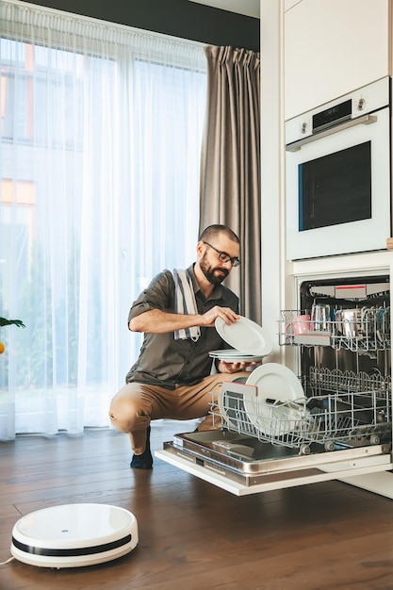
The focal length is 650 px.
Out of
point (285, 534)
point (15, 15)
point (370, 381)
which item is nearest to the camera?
point (285, 534)

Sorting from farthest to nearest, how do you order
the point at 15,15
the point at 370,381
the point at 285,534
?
1. the point at 15,15
2. the point at 370,381
3. the point at 285,534

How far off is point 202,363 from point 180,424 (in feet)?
3.32

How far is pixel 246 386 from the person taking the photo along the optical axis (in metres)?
2.45

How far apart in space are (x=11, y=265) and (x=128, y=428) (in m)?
1.34

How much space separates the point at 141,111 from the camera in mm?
4188

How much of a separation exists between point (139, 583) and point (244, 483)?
473mm

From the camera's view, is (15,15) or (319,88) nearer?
(319,88)

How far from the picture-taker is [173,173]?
430 centimetres

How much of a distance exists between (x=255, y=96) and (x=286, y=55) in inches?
57.4

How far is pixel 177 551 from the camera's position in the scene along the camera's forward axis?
2.01 meters

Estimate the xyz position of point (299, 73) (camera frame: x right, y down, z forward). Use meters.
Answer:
(0.46, -0.99, 2.94)

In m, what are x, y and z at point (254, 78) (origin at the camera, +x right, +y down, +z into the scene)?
(0.40, -1.48, 4.46)

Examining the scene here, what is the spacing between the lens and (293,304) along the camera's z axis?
302 cm

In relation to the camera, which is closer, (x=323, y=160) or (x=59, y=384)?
(x=323, y=160)

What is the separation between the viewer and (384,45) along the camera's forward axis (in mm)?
2477

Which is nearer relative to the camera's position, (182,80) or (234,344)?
(234,344)

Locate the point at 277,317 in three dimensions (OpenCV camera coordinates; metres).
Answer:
(0.38, 0.10, 3.04)

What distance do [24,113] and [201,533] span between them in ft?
8.89

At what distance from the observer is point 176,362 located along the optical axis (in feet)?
10.6

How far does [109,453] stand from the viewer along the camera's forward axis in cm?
337

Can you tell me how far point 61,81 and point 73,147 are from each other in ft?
1.29

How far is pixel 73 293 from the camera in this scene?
3.99 metres
